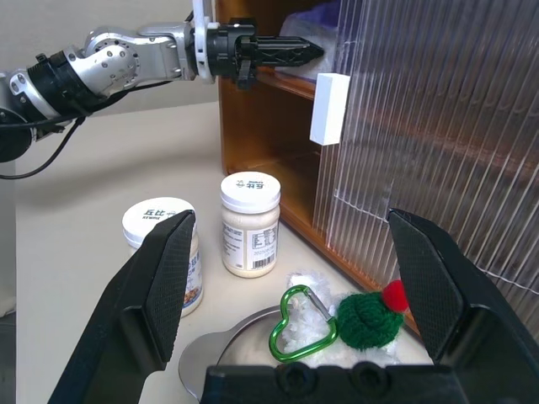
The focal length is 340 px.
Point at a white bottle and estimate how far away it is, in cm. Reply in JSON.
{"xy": [249, 194], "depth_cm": 29.6}
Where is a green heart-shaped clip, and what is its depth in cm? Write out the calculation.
Position in the image: (328, 340)
Endpoints: (269, 349), (323, 305)
Size in pixels = √((323 − 269)² + (349 − 305)²) = 70 px
True size ≈ 4.1 cm
Distance = focal length × true size / size in pixels = 340 × 4.1 / 70 = 19.9 cm
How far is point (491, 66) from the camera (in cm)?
18.4
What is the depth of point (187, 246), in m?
0.103
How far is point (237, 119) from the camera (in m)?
0.429
